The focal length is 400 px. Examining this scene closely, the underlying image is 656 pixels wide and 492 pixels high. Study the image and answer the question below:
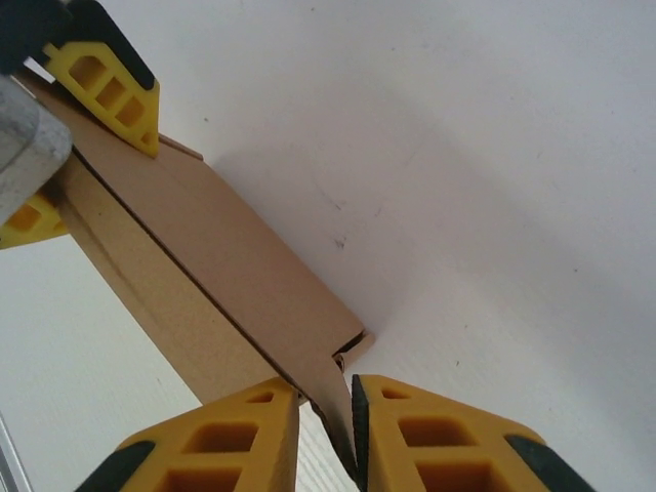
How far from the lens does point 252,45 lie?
258mm

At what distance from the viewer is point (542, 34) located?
0.21m

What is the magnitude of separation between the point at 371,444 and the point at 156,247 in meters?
0.07

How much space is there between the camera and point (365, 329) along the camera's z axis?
20.9cm

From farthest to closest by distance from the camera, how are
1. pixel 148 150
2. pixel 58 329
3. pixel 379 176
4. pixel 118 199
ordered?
pixel 58 329
pixel 379 176
pixel 148 150
pixel 118 199

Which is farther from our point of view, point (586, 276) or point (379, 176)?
point (379, 176)

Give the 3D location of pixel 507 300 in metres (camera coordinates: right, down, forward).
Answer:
(0.087, 0.027, 0.194)

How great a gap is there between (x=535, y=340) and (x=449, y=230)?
67 mm

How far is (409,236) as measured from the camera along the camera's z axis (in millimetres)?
212

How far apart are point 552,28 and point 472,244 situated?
123 millimetres

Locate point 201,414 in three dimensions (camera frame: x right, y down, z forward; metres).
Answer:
(-0.023, 0.031, 0.073)

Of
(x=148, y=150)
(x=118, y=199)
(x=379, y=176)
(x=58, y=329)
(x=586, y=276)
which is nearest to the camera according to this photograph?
(x=118, y=199)

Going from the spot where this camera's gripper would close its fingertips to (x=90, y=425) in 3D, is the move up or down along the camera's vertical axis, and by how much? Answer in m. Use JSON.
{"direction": "down", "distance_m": 0.077}

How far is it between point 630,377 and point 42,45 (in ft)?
0.83

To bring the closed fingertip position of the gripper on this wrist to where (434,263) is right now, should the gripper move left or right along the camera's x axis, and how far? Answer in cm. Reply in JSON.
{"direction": "right", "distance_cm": 5.3}

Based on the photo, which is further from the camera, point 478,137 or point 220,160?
point 220,160

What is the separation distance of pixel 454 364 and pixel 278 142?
0.16 m

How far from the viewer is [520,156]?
203mm

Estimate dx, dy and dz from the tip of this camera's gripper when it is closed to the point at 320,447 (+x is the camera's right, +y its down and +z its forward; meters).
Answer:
(-0.006, 0.069, 0.113)

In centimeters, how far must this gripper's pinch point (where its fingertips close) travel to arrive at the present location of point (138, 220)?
6.4

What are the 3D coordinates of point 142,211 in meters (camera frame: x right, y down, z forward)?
(-0.049, -0.009, 0.104)

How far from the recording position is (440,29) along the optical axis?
225mm

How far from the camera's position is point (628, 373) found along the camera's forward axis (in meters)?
0.18

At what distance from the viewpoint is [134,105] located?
0.14m

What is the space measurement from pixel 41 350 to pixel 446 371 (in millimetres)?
260

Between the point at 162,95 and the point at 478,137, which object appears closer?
the point at 478,137

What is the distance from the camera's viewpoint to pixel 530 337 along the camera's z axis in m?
0.19
